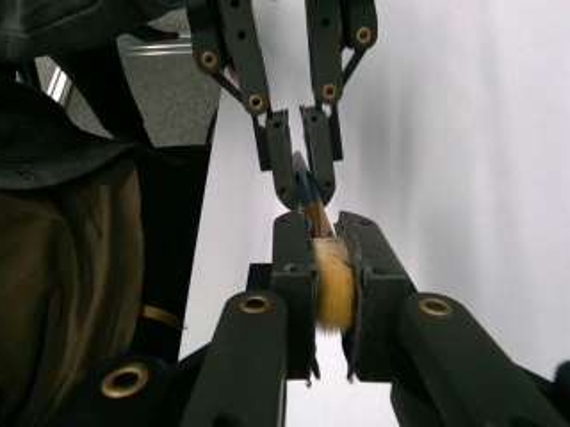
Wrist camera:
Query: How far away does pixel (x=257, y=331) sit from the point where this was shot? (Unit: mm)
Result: 62 mm
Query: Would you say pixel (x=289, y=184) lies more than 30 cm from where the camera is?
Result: nope
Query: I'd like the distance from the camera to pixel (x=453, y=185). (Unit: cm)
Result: 25.9 cm
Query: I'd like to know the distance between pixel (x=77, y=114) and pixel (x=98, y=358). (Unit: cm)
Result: 100.5 cm
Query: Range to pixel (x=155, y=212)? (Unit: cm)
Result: 42.3 cm
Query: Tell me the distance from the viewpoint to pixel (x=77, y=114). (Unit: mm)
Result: 1133 mm
